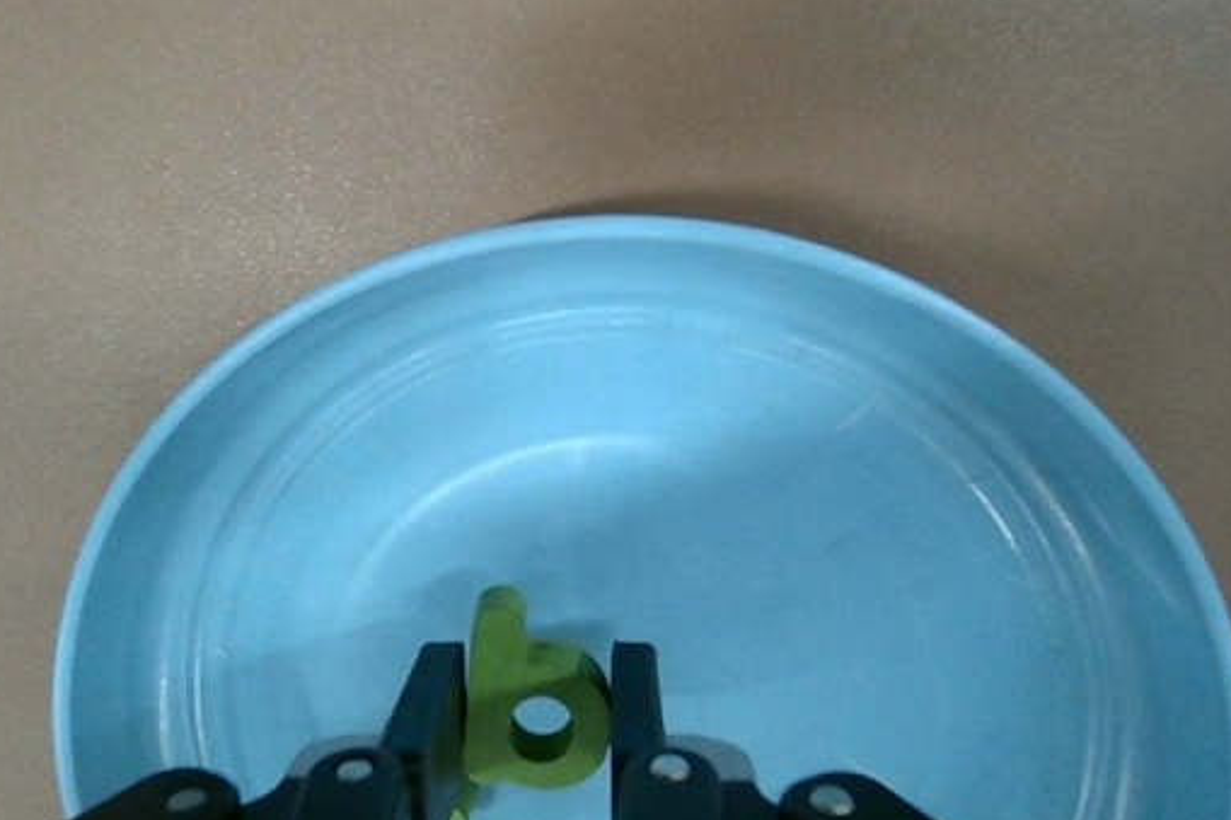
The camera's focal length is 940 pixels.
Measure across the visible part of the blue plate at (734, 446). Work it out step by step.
True span ≈ 17.4 cm
Opposite edges: (117, 482), (1230, 623)
Apparent span = √((1230 − 117)² + (623 − 482)²) = 1122 px
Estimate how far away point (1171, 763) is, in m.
0.15
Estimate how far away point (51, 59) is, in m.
0.16
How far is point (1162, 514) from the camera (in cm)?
13.6
